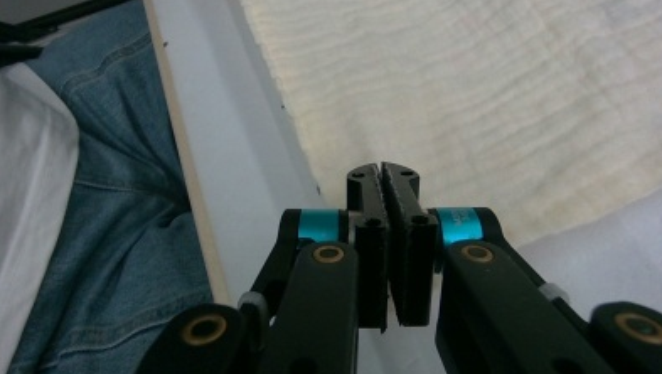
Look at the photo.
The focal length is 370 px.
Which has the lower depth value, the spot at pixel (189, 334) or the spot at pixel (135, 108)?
The spot at pixel (189, 334).

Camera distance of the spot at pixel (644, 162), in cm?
About 12.3 cm.

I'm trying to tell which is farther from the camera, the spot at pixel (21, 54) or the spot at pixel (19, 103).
The spot at pixel (21, 54).

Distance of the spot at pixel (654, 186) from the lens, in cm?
About 12.0 cm.

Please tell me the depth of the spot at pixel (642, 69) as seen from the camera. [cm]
About 13.9 cm.

